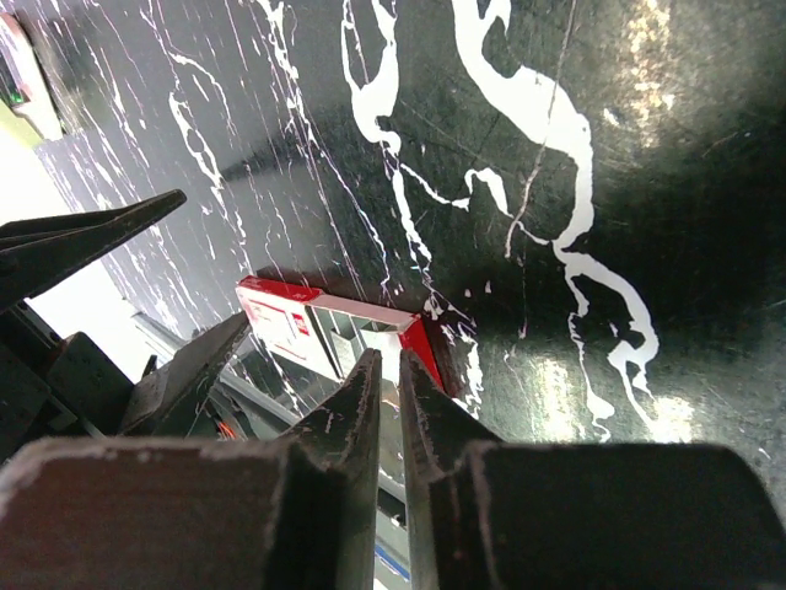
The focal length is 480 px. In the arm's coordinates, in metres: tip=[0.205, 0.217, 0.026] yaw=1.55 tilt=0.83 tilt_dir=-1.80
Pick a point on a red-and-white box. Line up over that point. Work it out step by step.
Red-and-white box: pixel (321, 331)
Going straight down, the gripper lands at: (402, 355)
Error right in the picture ≈ -0.045 m
Error up in the picture ≈ -0.020 m (measured in the arm's xy plane; from this camera angle, the point appears above the landing spot)
Picture right, in the arm's axes = (cos(yaw), sin(yaw)) = (cos(1.55), sin(1.55)) = (0.021, 1.000)
Picture up, in the arm's axes = (-sin(yaw), cos(yaw)) = (-1.000, 0.021)
Move = error right × picture right + error up × picture up = -0.045 × (0.021, 1.000) + (-0.020) × (-1.000, 0.021) = (0.019, -0.045) m
Goal = tip + move = (0.205, 0.217) + (0.019, -0.045) = (0.224, 0.172) m
Length of the move = √(0.019² + (-0.045)²) = 0.049 m
Lined up to begin with (within 0.02 m)? 0.049 ≥ 0.02, so no
